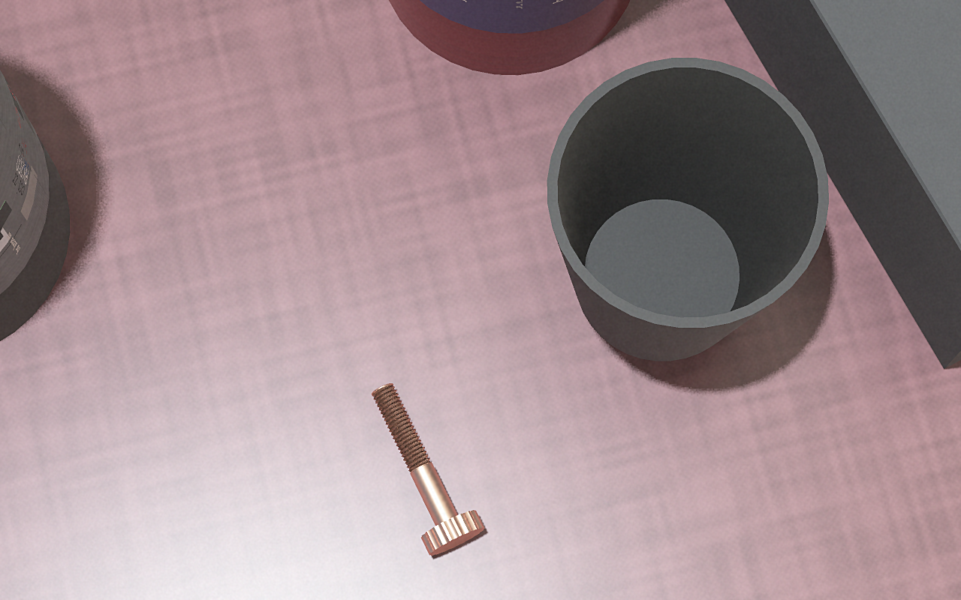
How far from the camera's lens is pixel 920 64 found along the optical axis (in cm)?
70.1

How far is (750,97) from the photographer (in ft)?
2.257

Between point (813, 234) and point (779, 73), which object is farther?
point (779, 73)

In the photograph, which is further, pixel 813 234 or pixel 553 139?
pixel 553 139

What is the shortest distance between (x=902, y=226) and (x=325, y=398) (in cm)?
19.0

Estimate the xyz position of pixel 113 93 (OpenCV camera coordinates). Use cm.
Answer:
(-12.1, -6.8, 78.3)

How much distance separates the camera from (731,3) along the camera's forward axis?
2.576 feet

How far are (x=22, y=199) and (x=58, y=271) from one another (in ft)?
0.230

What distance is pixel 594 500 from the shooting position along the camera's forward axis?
0.752 m

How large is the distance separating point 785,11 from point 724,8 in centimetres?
5.9

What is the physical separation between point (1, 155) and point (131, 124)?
12.0 centimetres

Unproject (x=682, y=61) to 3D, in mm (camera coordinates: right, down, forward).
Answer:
(58, -69, 683)

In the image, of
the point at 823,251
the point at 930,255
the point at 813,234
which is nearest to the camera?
the point at 813,234

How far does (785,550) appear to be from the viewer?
2.454 feet

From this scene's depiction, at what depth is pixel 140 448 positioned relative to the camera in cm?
75.5

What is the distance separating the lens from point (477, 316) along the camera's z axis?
30.15 inches

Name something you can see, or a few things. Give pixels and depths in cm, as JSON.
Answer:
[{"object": "cup", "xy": [684, 203], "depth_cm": 77.1}]

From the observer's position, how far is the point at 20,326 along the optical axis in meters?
0.764
